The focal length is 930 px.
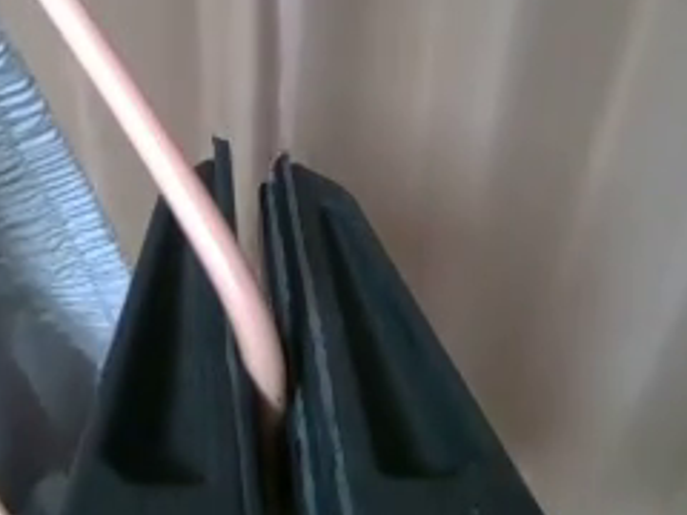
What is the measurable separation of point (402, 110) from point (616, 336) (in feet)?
1.065

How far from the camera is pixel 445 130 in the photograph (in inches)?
32.83

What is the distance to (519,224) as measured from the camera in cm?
87.0

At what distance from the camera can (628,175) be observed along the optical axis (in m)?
0.830

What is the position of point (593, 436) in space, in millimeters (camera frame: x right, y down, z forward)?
(266, 195, 1087)

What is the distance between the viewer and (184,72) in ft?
2.839

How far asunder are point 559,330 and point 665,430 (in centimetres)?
16.3

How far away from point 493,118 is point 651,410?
15.56 inches

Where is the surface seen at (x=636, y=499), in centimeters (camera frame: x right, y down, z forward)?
(32.6, 27.5, 114.2)

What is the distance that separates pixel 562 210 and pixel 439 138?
0.123m

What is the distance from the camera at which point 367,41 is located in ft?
2.558

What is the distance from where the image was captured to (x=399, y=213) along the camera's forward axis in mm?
935

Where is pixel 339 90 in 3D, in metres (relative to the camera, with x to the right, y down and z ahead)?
(-0.006, -0.145, 0.816)

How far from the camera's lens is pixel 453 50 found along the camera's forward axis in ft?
2.553

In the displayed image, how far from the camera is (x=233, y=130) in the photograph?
0.914 meters

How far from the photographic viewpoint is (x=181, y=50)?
845 mm
